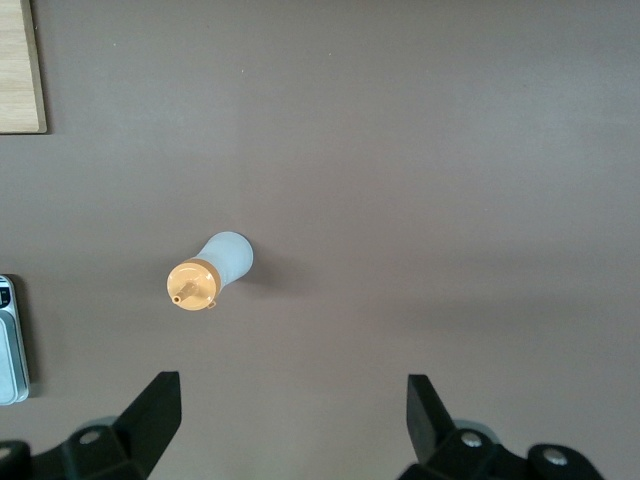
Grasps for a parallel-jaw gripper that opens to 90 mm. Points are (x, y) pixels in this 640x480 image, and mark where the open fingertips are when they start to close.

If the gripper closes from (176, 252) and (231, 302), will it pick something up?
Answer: Yes

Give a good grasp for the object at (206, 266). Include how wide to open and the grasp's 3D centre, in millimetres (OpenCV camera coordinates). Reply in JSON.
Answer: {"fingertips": [[177, 253], [226, 307]], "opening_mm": 79, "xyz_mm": [-132, 43, 425]}

